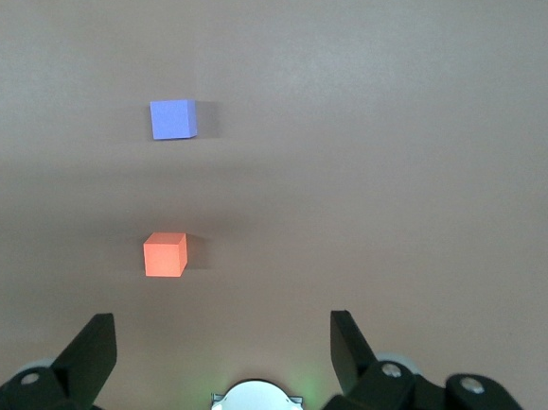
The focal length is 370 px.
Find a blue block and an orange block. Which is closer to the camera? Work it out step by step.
Blue block: at (174, 116), depth ≈ 57.3 cm
Orange block: at (166, 259), depth ≈ 63.4 cm
Comparison: 57.3 < 63.4
Closer to the camera: blue block
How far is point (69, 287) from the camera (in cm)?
72.6
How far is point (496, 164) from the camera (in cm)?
61.1
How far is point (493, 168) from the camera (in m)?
0.613
